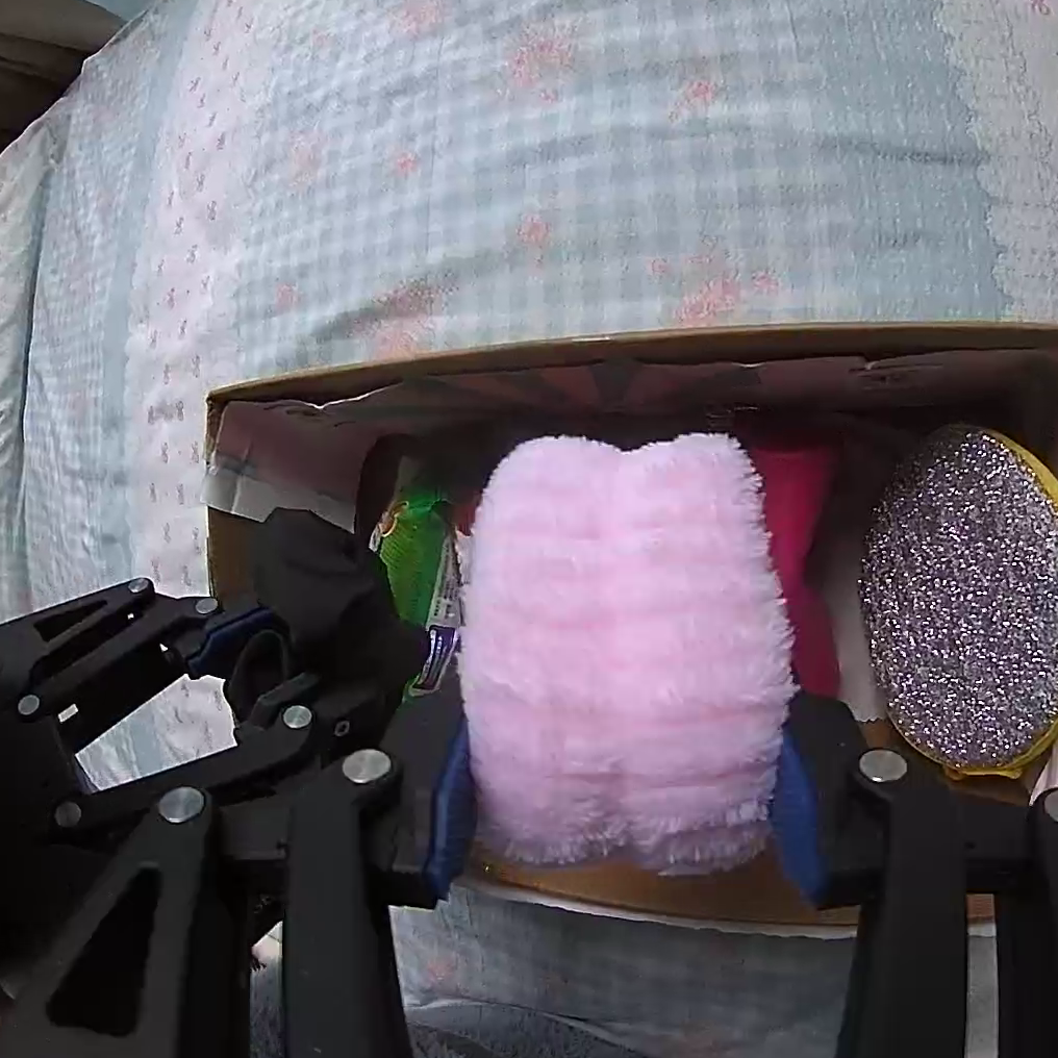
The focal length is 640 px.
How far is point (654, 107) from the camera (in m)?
0.256
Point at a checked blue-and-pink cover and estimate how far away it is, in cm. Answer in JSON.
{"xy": [670, 85], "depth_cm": 25.3}
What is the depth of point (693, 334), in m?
0.160
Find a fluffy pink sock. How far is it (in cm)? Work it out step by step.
Location: (623, 648)
Opposite edges: (458, 659), (791, 652)
Span in the image = sqrt((791 - 458)^2 + (659 - 652)^2) = 333 px
Physical span: about 5.3 cm
Distance = focal length * physical span / span in the image = 640 * 5.3 / 333 = 10.2 cm
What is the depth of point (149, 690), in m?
0.133
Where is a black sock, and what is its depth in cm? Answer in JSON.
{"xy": [331, 590], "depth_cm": 14.3}
